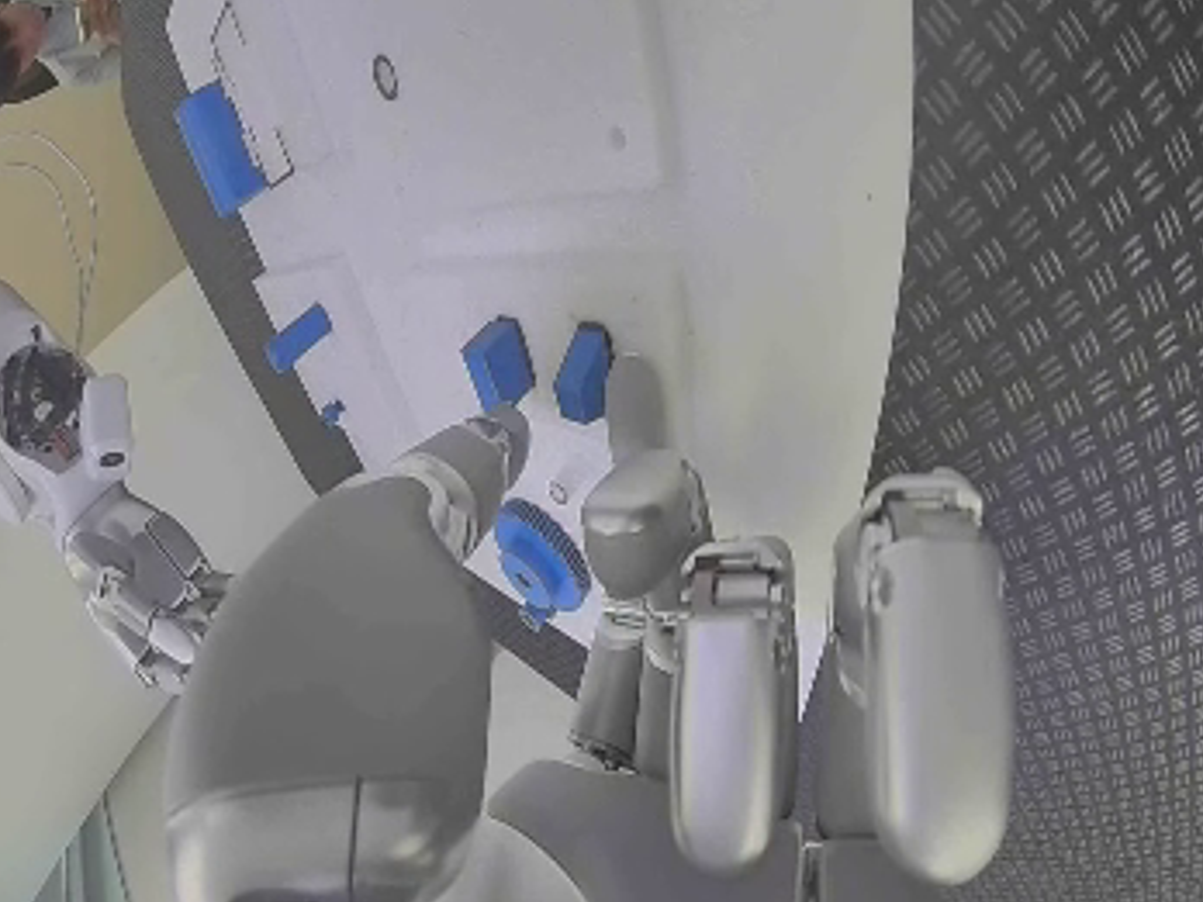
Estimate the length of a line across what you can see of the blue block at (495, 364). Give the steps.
Physical size ≈ 2.0 cm
Edge pixels: (468, 372), (527, 355)
Apparent size = sqrt((527 - 468)^2 + (372 - 355)^2) = 61 px
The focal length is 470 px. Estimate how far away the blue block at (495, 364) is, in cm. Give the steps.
Distance = focal length * physical size / apparent size = 470 * 2.0 / 61 = 15.4 cm
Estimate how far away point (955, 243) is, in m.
0.071
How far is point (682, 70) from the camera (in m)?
0.080
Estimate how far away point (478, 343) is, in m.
0.148
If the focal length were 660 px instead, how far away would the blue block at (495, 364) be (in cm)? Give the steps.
Distance = focal length * physical size / apparent size = 660 * 2.0 / 61 = 21.6 cm
